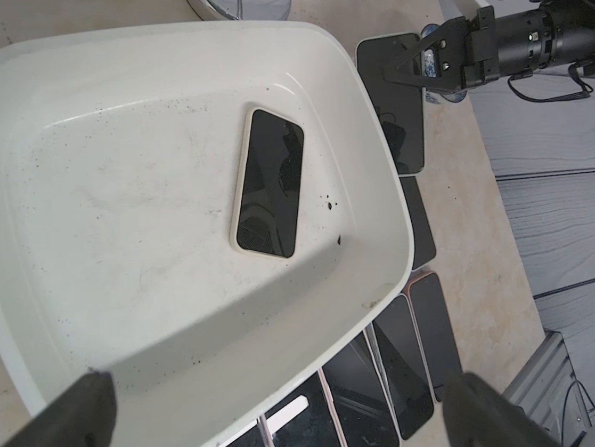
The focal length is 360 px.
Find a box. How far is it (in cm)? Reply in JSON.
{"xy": [129, 204], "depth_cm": 30.9}
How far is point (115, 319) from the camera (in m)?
0.284
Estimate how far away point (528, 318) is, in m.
0.634
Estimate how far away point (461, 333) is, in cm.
52.3
